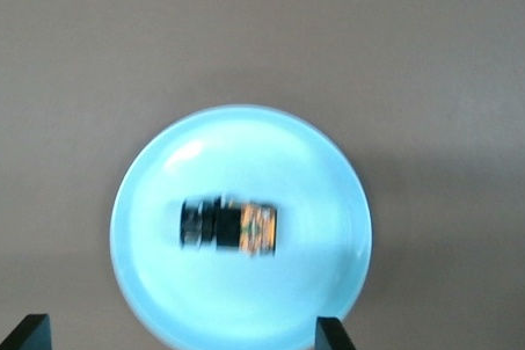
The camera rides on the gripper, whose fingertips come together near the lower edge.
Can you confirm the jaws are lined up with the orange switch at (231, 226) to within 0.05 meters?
yes
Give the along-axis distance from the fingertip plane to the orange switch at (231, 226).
0.149 meters
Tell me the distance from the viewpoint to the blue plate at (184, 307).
0.339 meters
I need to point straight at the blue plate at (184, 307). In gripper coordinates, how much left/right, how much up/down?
0.010 meters to the left and 0.055 meters down
